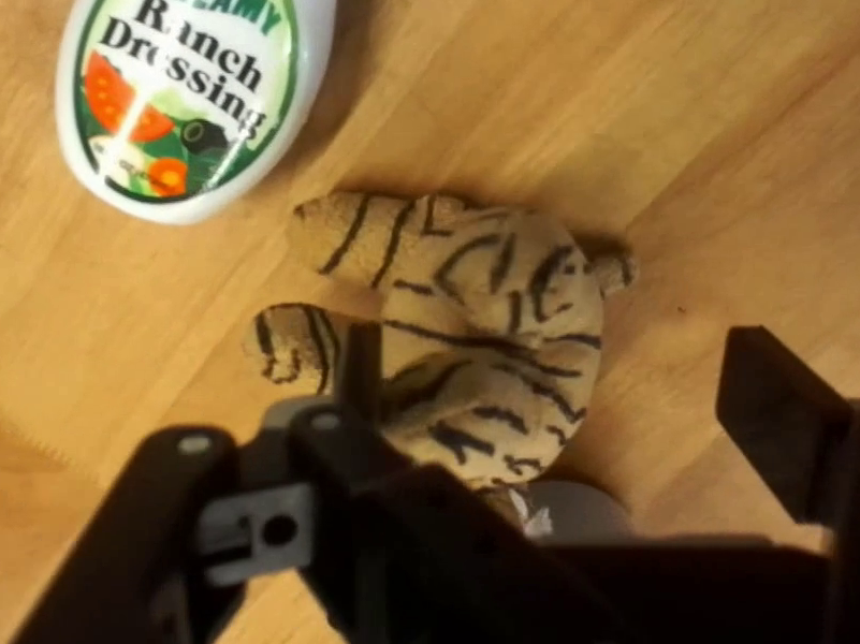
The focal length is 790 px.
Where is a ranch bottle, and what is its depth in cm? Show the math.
Location: (188, 66)
Edges: (74, 6), (324, 71)
Size in pixels = √((324 - 74)² + (71 - 6)²) = 258 px
Physical size ≈ 6.1 cm
Distance from the camera = focal length · physical size / size in pixels = 790 · 6.1 / 258 = 18.7 cm
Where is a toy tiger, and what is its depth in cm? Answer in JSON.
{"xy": [494, 307], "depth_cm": 19.1}
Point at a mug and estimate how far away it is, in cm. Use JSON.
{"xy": [580, 511], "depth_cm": 25.8}
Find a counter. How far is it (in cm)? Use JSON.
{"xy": [843, 189], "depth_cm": 22.5}
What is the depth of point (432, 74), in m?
0.22
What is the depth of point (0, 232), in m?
0.26
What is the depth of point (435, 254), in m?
0.21
